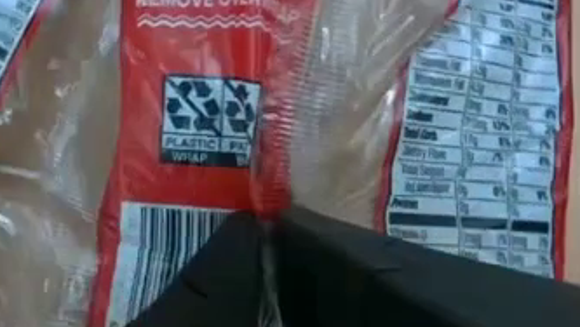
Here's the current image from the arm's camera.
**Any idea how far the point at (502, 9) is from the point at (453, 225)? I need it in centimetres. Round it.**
about 5 cm

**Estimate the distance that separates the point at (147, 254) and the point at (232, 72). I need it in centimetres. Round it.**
about 4 cm

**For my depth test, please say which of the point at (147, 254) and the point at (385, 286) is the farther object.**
the point at (147, 254)

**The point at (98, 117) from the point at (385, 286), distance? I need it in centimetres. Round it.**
about 8 cm

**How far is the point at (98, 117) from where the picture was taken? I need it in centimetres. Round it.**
about 12 cm

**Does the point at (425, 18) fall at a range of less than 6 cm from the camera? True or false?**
false

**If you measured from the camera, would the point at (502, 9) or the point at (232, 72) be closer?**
the point at (232, 72)

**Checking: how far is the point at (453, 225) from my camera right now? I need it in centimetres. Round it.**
about 13 cm

